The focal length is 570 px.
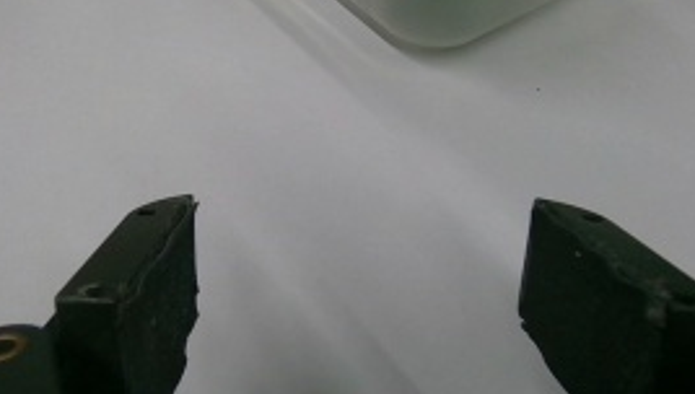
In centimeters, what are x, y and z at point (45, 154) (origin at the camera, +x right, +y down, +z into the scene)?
(-8.7, -1.2, 15.6)

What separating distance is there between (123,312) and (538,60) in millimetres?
184

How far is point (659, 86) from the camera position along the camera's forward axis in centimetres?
20.9

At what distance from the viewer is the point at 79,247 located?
0.462 ft

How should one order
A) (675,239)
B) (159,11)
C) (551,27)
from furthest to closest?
(551,27)
(159,11)
(675,239)

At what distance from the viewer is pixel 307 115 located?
17.8 centimetres

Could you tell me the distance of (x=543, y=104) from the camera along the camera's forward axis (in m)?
0.195

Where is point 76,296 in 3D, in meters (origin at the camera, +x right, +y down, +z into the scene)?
(-0.032, 0.012, 0.064)

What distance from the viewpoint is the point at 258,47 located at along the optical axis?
0.194 meters

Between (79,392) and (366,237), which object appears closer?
(79,392)

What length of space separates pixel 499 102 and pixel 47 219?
0.473 feet

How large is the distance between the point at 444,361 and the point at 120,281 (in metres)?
0.090

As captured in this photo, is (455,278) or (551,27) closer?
(455,278)

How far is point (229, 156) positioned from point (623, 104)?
0.446 ft

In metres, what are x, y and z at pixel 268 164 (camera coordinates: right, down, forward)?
(-0.023, -0.010, 0.164)

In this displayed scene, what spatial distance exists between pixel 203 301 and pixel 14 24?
128mm

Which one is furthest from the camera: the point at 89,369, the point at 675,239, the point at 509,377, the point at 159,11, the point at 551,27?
the point at 551,27

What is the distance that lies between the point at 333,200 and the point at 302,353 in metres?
0.046

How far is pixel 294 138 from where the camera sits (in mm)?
172

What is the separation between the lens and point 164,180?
6.16 inches

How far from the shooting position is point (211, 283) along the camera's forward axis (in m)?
0.140

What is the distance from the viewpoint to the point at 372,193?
0.536 feet

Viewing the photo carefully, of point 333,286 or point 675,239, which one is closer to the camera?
point 333,286
